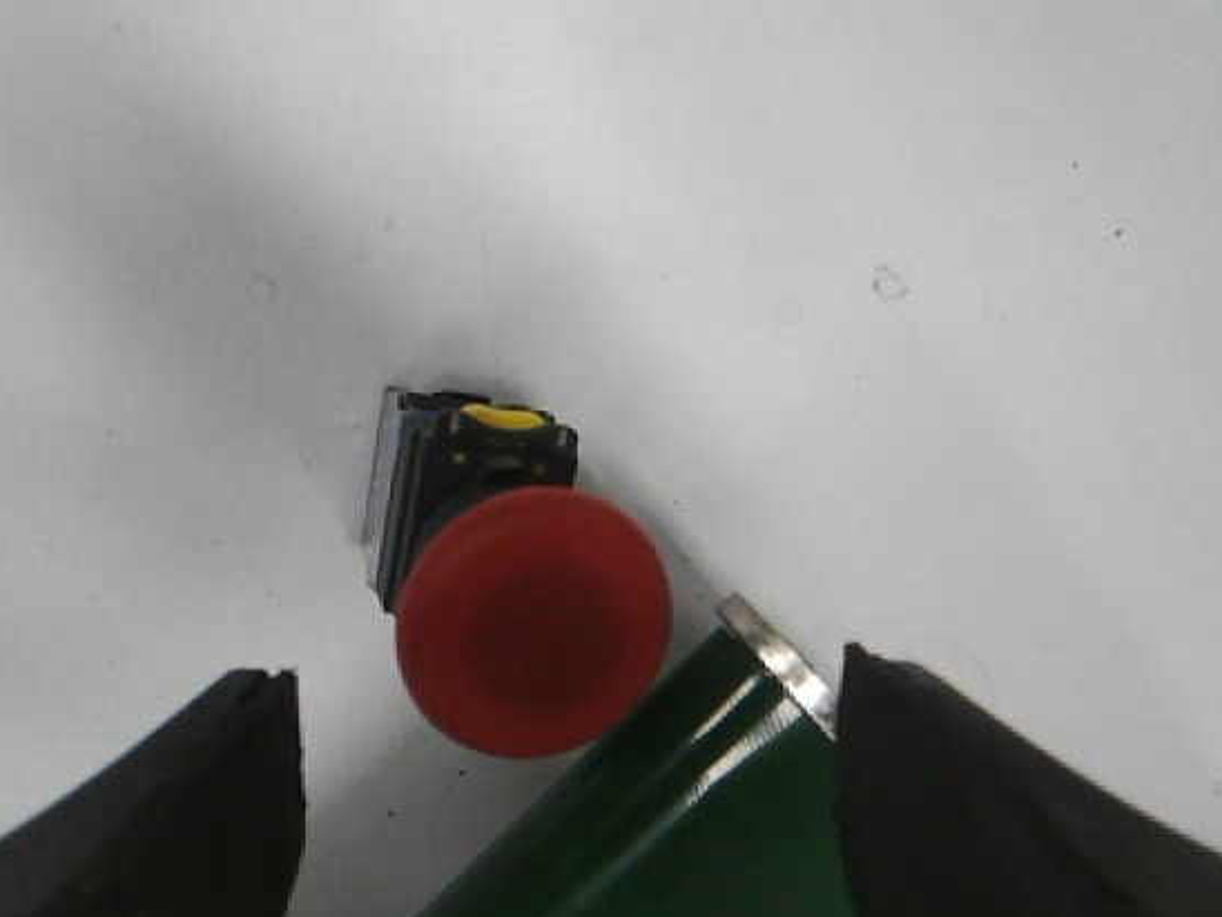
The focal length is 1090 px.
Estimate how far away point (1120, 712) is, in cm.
28.6
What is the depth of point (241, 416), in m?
0.202
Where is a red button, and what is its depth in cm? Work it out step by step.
Location: (534, 607)
Edges: (398, 621), (670, 621)
Span in pixels = 670 - 398 = 272 px
True span: about 3.8 cm
Distance from the camera = focal length * true span / span in pixels = 1090 * 3.8 / 272 = 15.2 cm
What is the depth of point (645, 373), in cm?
22.3
